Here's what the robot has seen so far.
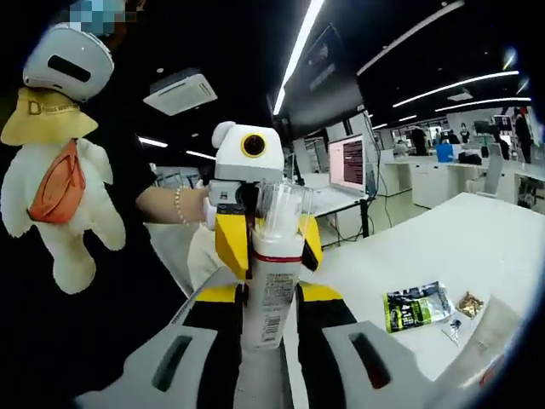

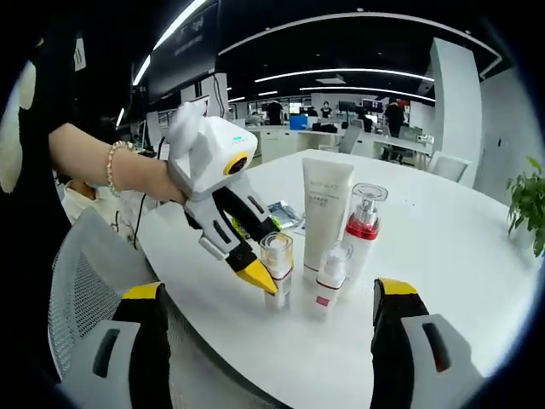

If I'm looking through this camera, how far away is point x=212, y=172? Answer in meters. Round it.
About 0.14 meters.
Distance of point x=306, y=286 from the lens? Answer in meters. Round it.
It's about 0.26 meters away.
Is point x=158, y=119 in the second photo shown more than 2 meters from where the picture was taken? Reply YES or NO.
YES
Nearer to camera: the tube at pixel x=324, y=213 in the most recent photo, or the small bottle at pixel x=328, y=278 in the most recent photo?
The small bottle, by the look of it.
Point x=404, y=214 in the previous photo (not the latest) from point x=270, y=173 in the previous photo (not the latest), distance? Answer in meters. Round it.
The distance is about 2.80 meters.
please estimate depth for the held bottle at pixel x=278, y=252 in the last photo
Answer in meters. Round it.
Approximately 0.17 meters.
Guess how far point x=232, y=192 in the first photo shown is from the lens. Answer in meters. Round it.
The depth is 0.17 meters.
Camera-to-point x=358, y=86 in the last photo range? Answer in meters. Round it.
Approximately 4.22 meters.
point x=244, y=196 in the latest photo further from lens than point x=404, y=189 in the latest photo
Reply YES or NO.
NO
